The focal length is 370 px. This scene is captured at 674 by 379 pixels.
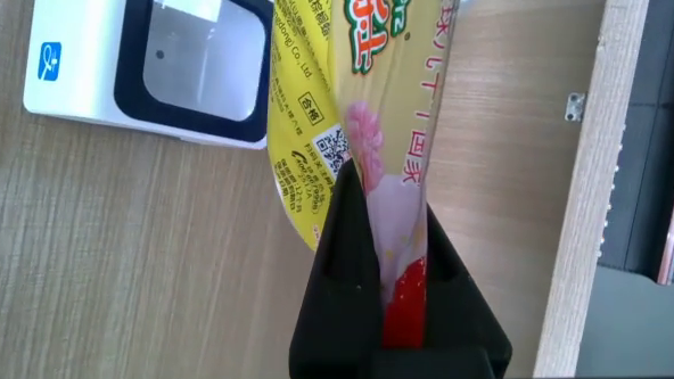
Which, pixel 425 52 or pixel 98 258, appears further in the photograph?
pixel 98 258

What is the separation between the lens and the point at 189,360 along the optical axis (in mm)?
304

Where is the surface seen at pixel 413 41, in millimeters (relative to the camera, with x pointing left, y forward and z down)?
(-16, 78, -31)

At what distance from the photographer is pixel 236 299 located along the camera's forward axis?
33.5 cm

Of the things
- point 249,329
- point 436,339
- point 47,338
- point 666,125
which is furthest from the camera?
point 666,125

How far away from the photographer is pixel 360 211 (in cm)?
9.0

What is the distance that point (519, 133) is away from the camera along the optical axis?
421 millimetres

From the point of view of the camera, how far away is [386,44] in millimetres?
81

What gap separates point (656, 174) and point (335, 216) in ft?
6.782

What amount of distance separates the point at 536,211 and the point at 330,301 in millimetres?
392

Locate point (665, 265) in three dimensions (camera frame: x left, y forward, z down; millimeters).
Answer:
(-1388, 1535, 322)

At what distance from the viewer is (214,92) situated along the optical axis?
221 millimetres

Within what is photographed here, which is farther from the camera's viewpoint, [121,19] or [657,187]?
[657,187]

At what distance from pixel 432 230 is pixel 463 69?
1.414 feet

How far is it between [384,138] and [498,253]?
38.8cm

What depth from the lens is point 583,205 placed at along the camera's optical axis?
26.6cm

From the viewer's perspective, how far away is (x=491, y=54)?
44.8 cm
